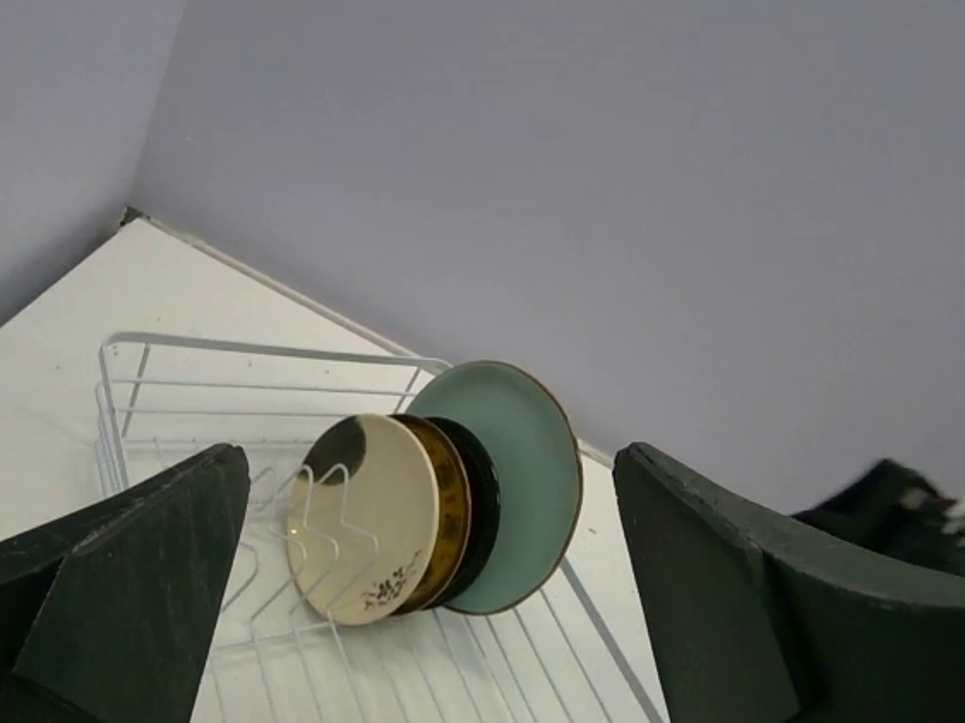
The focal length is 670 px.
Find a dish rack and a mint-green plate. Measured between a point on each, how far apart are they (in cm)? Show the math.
Dish rack: at (523, 694), depth ≈ 55.0 cm
Mint-green plate: at (492, 398), depth ≈ 53.4 cm
Offset in the image plane ≈ 24.6 cm
Depth offset = 55.0 − 53.4 = 1.6 cm
Total distance = √(offset in the image plane² + depth offset²) = √(24.6² + 1.6²) = 24.7 cm
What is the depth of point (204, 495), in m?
0.125
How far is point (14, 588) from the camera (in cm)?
7.3
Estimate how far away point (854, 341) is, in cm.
77.5
